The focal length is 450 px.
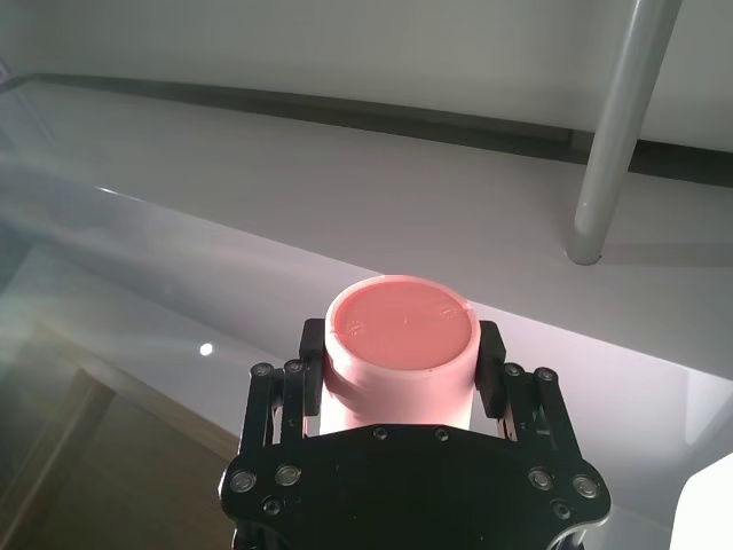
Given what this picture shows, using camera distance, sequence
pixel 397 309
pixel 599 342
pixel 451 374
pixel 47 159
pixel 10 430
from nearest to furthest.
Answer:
pixel 451 374, pixel 397 309, pixel 599 342, pixel 47 159, pixel 10 430

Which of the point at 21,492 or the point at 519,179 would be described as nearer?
the point at 519,179

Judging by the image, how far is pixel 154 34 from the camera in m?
1.11

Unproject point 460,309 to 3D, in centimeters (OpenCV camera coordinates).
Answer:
(3.4, 1.1, 16.7)

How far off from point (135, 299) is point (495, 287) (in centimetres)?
132.2

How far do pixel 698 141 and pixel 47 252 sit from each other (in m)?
2.06

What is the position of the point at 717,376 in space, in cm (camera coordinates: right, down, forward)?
(40.7, 11.3, 52.2)

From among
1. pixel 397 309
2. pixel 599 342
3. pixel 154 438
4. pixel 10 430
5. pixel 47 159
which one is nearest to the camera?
pixel 397 309

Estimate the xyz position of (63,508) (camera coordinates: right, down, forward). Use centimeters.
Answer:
(-86.4, 64.5, 126.4)

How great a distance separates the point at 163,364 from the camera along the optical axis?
1378 mm

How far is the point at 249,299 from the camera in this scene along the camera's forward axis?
107.3 cm

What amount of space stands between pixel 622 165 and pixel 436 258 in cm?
28.5

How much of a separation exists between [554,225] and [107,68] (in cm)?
133.7

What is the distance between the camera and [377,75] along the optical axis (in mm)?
886

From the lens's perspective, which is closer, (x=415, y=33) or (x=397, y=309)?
(x=397, y=309)

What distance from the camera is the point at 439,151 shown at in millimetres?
926

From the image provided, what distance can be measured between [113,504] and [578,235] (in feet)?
4.42

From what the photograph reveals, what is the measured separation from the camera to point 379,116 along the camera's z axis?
1064 mm

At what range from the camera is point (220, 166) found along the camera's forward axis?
1.01 metres

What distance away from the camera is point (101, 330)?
1514 mm

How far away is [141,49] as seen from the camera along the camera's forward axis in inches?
46.50

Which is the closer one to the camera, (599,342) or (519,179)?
(599,342)

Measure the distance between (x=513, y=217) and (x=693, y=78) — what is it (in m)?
0.31
